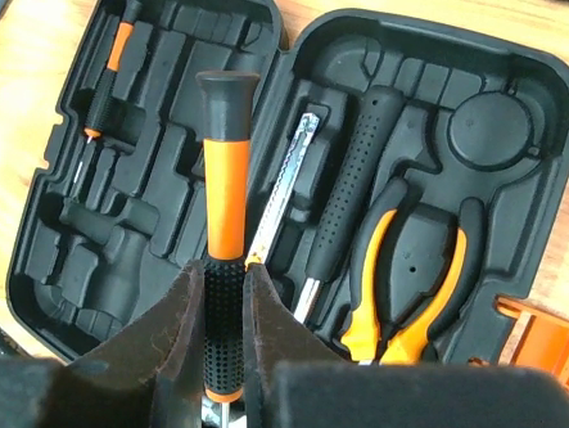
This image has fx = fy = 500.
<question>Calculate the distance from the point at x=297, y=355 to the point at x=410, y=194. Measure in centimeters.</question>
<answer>18 cm</answer>
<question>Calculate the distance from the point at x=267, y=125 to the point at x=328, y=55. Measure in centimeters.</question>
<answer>5 cm</answer>
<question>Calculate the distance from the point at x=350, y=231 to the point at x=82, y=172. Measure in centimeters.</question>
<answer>19 cm</answer>
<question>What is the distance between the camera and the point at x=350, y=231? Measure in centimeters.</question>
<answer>26 cm</answer>
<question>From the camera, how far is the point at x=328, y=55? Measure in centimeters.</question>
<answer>28 cm</answer>
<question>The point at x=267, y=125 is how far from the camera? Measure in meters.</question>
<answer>0.27 m</answer>
